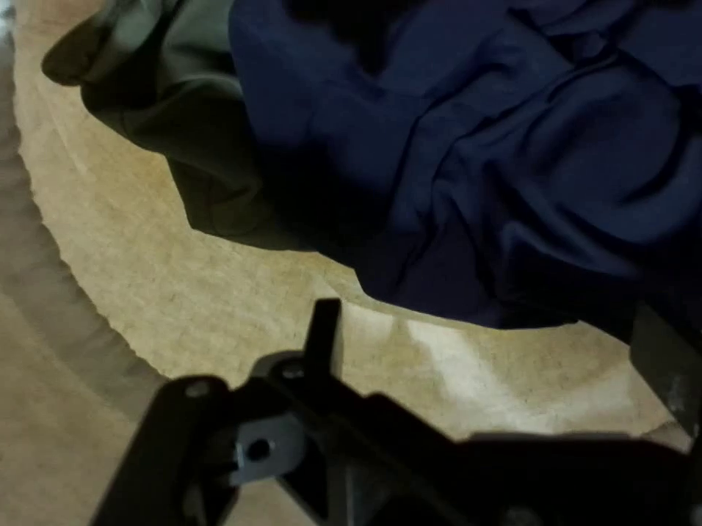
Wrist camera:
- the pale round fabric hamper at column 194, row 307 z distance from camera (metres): 0.30
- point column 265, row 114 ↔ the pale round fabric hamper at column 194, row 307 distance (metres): 0.11
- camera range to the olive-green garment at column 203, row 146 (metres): 0.27
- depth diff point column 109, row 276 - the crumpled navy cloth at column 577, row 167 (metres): 0.04
